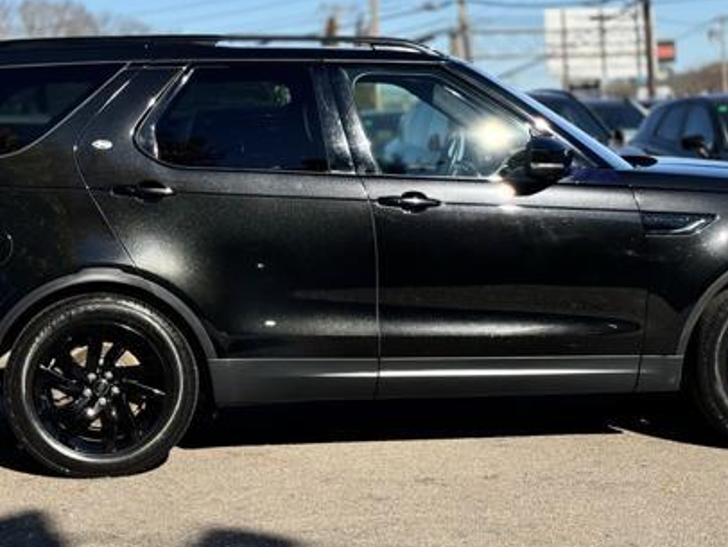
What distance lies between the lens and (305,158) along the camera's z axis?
5182 mm

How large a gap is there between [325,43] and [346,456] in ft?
6.31

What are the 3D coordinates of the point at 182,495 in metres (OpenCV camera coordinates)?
(-0.77, 0.93, 5.01)

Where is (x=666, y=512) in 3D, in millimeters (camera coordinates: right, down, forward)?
(1192, 939, 4686)

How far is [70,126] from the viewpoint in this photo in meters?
5.15

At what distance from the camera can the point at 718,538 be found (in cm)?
439

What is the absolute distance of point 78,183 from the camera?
5074 mm

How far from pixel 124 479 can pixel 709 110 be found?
8.22 m

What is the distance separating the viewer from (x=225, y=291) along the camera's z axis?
5.10m

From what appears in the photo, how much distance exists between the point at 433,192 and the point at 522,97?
0.70 m

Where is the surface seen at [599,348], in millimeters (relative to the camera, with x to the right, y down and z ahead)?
(1046, 333, 5235)

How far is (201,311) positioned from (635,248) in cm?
192

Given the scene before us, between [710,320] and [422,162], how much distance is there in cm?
162

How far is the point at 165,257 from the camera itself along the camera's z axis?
5.07 meters

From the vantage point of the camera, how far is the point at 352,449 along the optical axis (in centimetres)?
565

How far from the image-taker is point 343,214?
5.10 metres

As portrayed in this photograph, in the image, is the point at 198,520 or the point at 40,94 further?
the point at 40,94

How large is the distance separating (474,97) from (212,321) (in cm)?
154

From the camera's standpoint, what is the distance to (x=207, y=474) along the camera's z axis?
5308 millimetres
